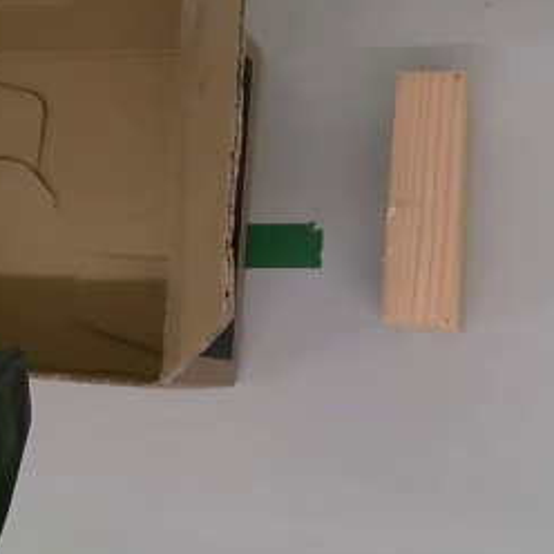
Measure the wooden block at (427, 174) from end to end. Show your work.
Physical span ≈ 12.4 cm
Edges: (421, 326), (432, 72)
Apparent span = √((432 - 421)² + (326 - 72)²) = 254 px
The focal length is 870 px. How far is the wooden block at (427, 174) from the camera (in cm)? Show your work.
Depth = focal length × physical span / apparent span = 870 × 12.4 / 254 = 42.5 cm
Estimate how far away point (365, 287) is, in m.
0.477
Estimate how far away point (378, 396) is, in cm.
46.6
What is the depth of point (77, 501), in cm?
50.3
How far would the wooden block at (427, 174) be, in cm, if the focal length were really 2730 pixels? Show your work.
Depth = focal length × physical span / apparent span = 2730 × 12.4 / 254 = 133.3 cm
